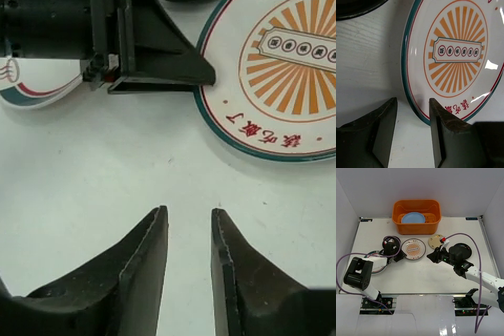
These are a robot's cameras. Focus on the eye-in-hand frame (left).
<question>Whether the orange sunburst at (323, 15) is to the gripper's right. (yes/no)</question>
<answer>yes</answer>
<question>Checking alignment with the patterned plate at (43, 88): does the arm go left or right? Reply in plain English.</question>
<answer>To line up with the patterned plate at (43, 88), the gripper must shift left.</answer>
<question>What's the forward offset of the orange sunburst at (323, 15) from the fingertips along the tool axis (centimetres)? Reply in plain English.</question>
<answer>In the gripper's forward direction, the gap from the tips to the orange sunburst at (323, 15) measures 23.8cm.</answer>
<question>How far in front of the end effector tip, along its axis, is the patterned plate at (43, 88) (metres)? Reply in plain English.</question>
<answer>The remaining forward travel before the fingers are even with the patterned plate at (43, 88) is 0.295m.</answer>
